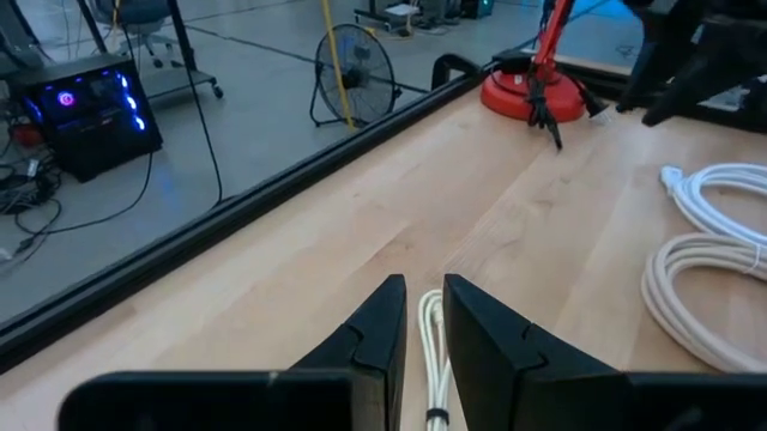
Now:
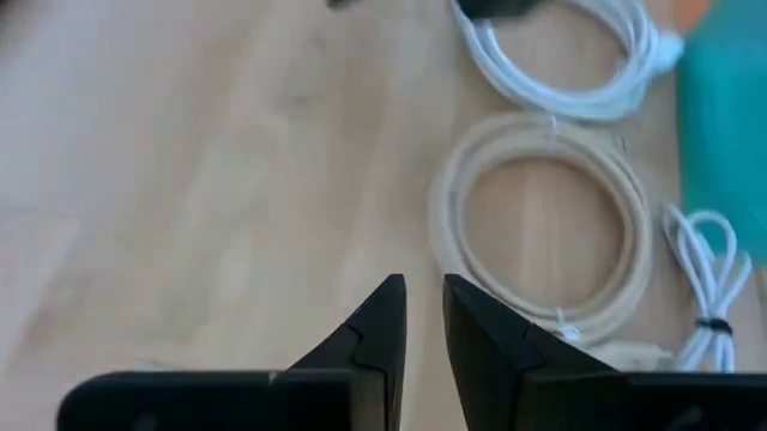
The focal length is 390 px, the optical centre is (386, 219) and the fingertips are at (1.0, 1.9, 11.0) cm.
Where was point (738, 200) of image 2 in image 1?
out of view
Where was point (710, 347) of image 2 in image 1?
out of view
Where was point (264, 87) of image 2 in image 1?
[525, 193]
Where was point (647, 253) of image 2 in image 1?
out of view
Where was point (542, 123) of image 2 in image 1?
[746, 246]
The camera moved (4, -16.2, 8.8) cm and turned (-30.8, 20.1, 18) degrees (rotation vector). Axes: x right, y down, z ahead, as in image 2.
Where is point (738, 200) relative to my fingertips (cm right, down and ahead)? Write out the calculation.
Same point in image 1: out of view, so can't triangulate
Depth: about 20.7 cm
Right of the camera: about 19.0 cm
Down from the camera: about -1.0 cm
From the fingertips = (right, down, depth) - fingertips = (19.0, -1.0, 20.7) - (1.0, 1.9, 11.0) = (18.0, -2.9, 9.7) cm
Is that point where the fingertips would close? no
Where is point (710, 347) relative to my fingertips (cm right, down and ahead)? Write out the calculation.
Same point in image 1: out of view, so can't triangulate
Depth: about 19.5 cm
Right of the camera: about 16.4 cm
Down from the camera: about 6.5 cm
From the fingertips = (right, down, depth) - fingertips = (16.4, 6.5, 19.5) - (1.0, 1.9, 11.0) = (15.4, 4.6, 8.5) cm
Is that point where the fingertips would close? no
